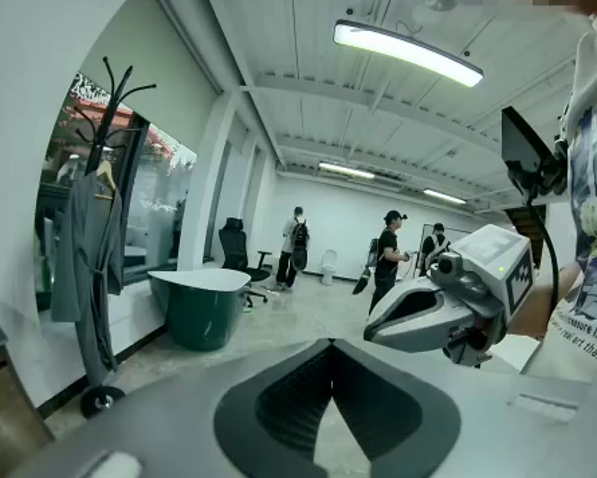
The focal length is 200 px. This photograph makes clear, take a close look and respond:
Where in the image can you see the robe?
(83, 255)

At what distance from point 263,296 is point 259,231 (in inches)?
69.80

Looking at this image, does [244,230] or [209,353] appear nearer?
[209,353]

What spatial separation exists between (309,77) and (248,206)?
240.0cm

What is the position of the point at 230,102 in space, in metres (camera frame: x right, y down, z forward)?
(-0.814, -1.530, 2.046)

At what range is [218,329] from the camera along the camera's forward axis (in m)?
1.49

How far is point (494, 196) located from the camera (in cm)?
334.7

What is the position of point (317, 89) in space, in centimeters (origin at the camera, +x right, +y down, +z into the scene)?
(16.4, -170.9, 201.0)

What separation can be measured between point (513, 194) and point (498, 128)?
2630 millimetres

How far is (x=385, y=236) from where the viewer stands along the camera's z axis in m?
2.31

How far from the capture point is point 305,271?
485.1cm

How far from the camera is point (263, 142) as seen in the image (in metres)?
3.45

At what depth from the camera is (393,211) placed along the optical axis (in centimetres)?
240.3

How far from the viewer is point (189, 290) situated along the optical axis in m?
1.26

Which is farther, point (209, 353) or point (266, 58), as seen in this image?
point (266, 58)

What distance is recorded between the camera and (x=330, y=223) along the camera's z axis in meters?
4.70

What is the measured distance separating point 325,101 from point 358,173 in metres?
1.83

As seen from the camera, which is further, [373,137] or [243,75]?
[373,137]
